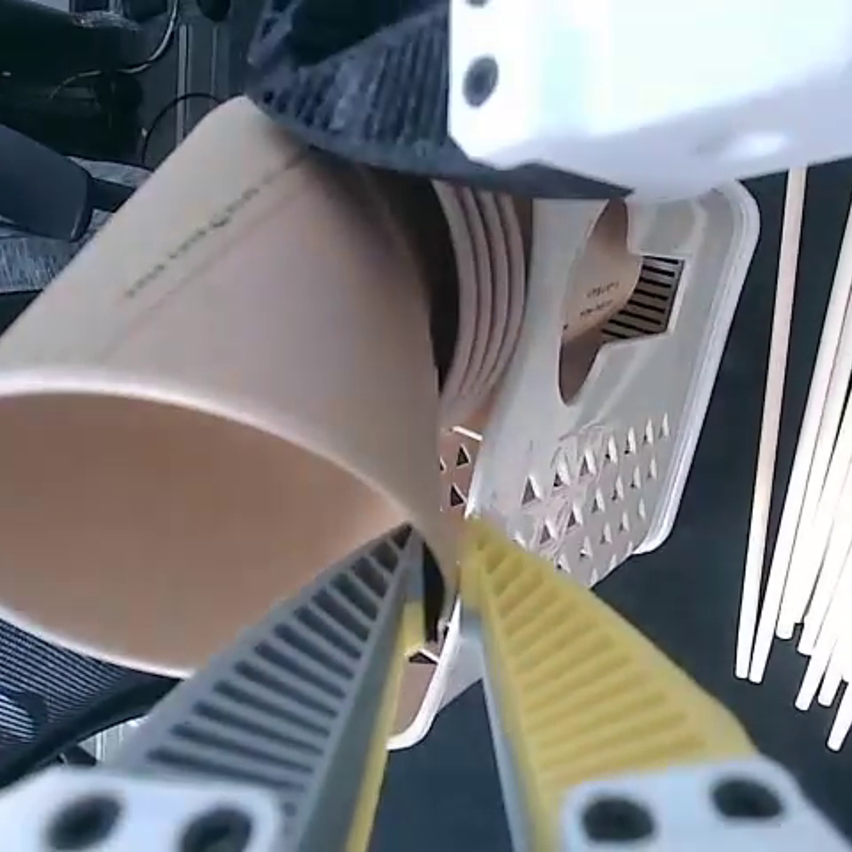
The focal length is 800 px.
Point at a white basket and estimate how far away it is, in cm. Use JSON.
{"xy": [581, 480], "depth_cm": 22.5}
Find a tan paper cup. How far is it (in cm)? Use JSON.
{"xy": [148, 515], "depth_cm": 18.4}
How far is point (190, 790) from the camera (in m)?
0.10
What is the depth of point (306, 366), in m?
0.14
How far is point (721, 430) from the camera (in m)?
0.29
